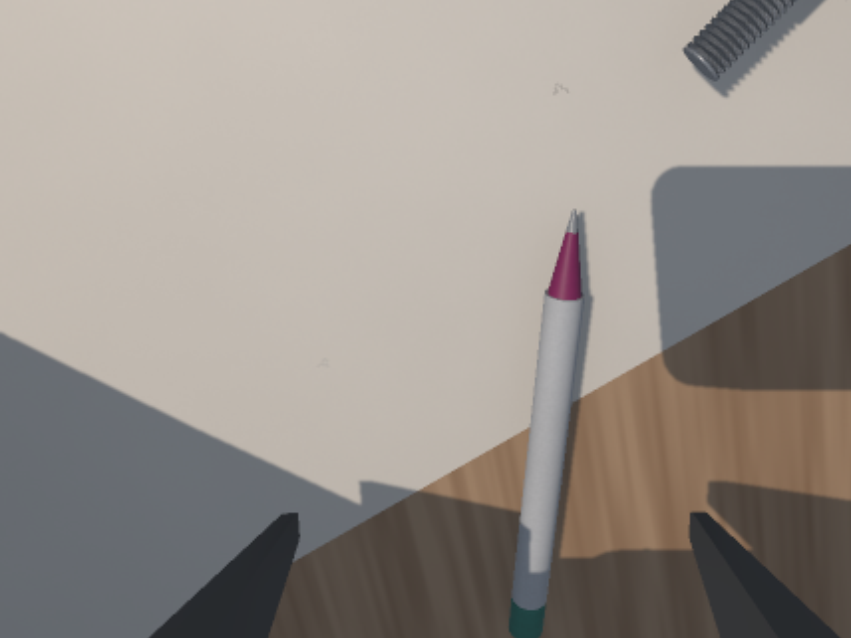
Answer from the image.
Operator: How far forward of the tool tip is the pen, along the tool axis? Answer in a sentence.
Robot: Counting only the direction the gripper points, the pen is ahead of the jaw tips by 11 mm.
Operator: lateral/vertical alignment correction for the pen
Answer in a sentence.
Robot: To face the pen head-on, the hand should translate 10 mm right and 11 mm up.
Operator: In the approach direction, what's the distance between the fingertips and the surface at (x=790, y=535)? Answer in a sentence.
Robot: Along the gripper's pointing direction, the surface at (x=790, y=535) lies ahead of the fingertips by 20 mm.
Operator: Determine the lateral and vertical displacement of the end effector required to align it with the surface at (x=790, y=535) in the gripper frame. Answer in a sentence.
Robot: The horizontal and vertical correction to target the surface at (x=790, y=535) is 65 mm right and 18 mm down.
